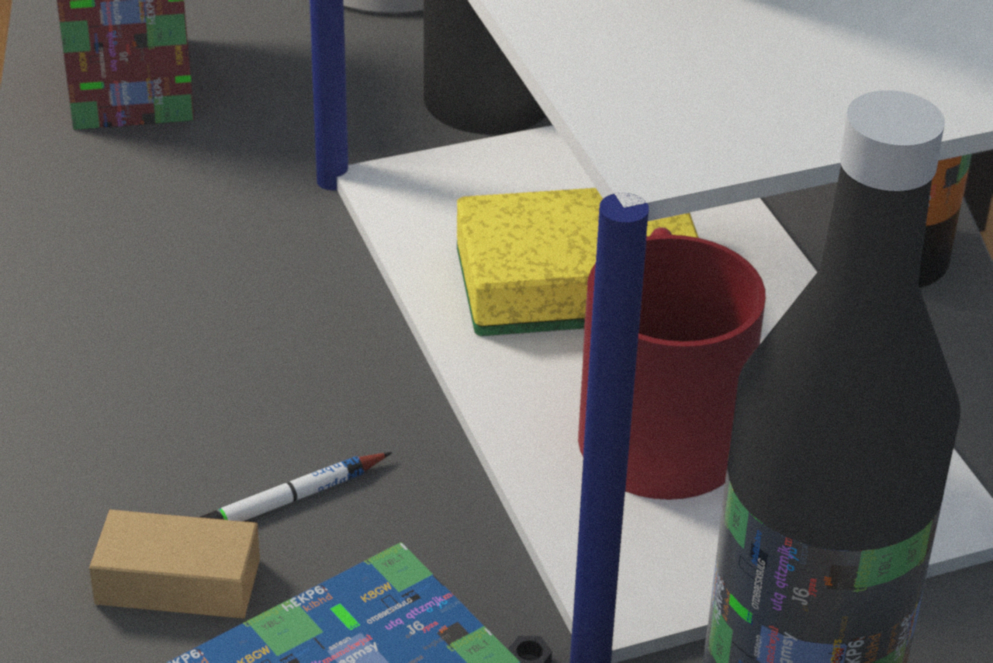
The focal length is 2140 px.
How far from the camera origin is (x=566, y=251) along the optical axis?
3.379ft

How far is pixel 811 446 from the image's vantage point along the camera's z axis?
2.310 feet

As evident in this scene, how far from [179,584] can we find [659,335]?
24.9 cm

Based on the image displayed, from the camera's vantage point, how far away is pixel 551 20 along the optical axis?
2.692 ft

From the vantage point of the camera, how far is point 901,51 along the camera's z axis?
2.654 ft

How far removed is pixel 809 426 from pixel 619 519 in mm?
133

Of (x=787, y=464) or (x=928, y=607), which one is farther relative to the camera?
(x=928, y=607)

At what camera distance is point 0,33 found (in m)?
2.687

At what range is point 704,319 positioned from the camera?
969mm

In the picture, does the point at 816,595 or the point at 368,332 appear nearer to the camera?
the point at 816,595

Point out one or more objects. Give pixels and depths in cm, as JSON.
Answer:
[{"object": "box", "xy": [175, 564], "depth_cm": 88.9}, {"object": "mug", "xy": [685, 373], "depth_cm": 89.9}]

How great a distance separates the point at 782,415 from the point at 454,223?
415 millimetres

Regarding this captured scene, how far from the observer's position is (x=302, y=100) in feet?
3.926

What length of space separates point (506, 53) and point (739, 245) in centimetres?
30.6

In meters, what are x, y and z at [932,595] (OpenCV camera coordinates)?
(0.186, 0.113, 0.916)

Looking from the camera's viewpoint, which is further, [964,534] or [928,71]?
[964,534]

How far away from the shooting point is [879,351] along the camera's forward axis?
0.691 m

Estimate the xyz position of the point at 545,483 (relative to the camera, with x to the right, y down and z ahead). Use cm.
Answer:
(2.2, 6.7, 95.2)
